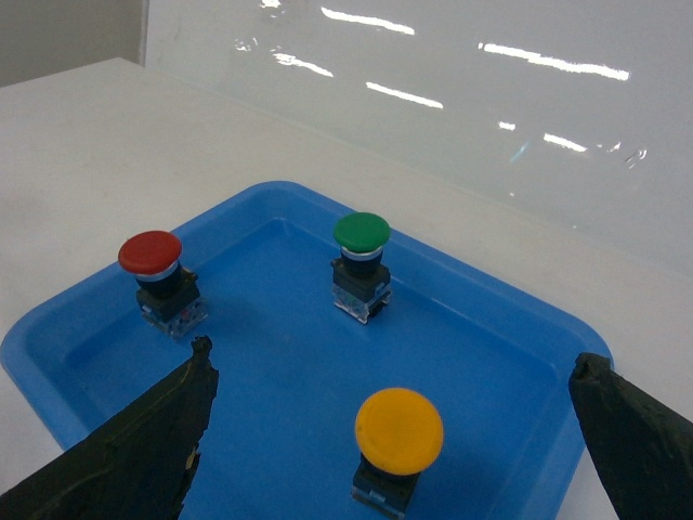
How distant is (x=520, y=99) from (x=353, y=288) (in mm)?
275

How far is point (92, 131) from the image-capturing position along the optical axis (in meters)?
0.571

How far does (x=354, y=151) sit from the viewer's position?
537 mm

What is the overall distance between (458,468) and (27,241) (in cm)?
42.4

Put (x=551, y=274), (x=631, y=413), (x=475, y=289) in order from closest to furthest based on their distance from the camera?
(x=631, y=413) → (x=475, y=289) → (x=551, y=274)

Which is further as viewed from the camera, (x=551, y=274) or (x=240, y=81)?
(x=240, y=81)

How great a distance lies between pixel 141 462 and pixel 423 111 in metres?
0.479

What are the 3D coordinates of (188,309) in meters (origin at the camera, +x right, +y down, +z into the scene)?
(-0.117, 0.031, 0.309)

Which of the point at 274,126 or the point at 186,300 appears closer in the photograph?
the point at 186,300

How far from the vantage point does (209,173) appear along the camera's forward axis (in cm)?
49.1

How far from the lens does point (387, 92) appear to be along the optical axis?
0.510 m

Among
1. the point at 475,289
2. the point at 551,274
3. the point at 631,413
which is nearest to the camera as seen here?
the point at 631,413

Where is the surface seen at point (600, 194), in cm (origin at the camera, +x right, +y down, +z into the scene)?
(23.4, -6.8, 40.3)

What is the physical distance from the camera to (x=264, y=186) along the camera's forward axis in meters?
0.410

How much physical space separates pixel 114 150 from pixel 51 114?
0.550 ft

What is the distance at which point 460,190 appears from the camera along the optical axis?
0.474m

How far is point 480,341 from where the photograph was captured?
312 mm

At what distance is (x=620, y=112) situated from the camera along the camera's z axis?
1.248 feet

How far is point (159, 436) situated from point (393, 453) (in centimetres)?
12.0

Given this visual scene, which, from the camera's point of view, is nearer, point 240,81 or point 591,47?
point 591,47

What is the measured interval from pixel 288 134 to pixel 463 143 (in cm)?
23.1

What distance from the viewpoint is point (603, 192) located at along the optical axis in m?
0.401

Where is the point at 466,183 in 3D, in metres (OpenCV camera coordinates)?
(0.126, -0.092, 0.476)
